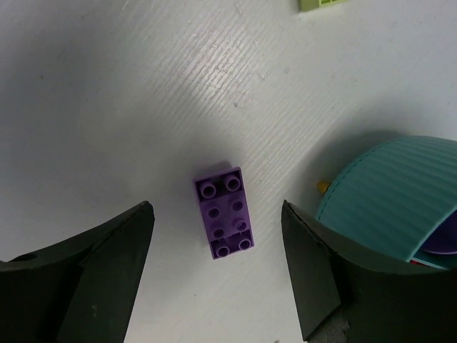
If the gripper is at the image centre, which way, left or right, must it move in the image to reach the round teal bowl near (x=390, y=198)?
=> Right.
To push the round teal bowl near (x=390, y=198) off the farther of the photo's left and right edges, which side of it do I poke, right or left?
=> Right.
